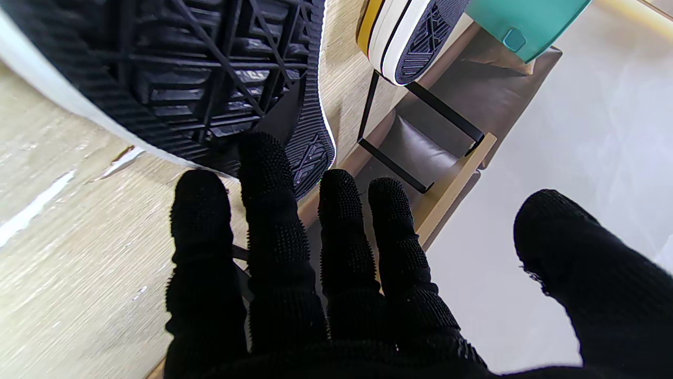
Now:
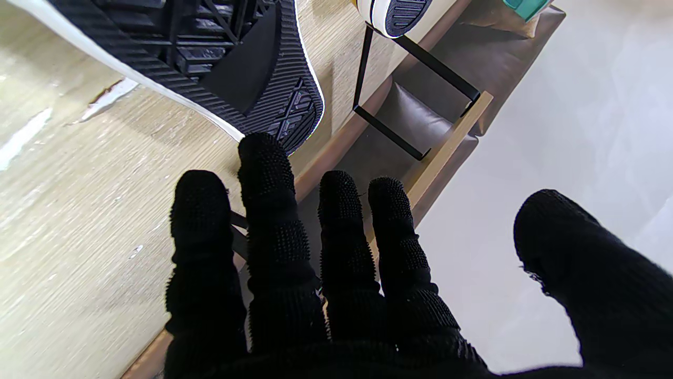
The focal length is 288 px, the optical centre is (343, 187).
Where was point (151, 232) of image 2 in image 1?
[156, 273]
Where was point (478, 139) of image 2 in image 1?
[480, 172]
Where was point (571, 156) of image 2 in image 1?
[572, 191]
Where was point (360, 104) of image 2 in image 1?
[364, 136]
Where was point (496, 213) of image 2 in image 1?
[500, 248]
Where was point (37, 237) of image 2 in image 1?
[46, 288]
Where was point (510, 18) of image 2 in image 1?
[508, 56]
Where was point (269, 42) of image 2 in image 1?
[292, 109]
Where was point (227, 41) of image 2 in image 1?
[255, 115]
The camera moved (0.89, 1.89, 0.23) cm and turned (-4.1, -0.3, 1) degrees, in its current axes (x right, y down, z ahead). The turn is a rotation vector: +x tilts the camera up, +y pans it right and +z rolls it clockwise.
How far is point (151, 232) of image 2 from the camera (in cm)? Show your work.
In image 1: (156, 273)
Lens distortion: small
Without the rotation = (156, 273) rotated by (4.1, 0.3, -1) degrees = (163, 254)
Parallax in y = 254 - 232 = 22 px
Pixels from centre = 254 - 187 = 67 px
Depth = (focal length * move down - pixels from centre * move ahead) / parallax = (288 * 1.89 - 67 * 0.23) / 22 = (544.32 - 15.41) / 22 = 528.91 / 22 = 24.0 cm
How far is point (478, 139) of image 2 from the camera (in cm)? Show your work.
In image 1: (480, 172)
Lens distortion: small
Without the rotation = (480, 172) rotated by (4.1, 0.3, -1) degrees = (482, 149)
Parallax in y = 149 - 139 = 10 px
Pixels from centre = 149 - 187 = -38 px
Depth = (focal length * move down - pixels from centre * move ahead) / parallax = (288 * 1.89 - (-38) * 0.23) / 10 = (544.32 - (-8.74)) / 10 = 553.06 / 10 = 55.3 cm
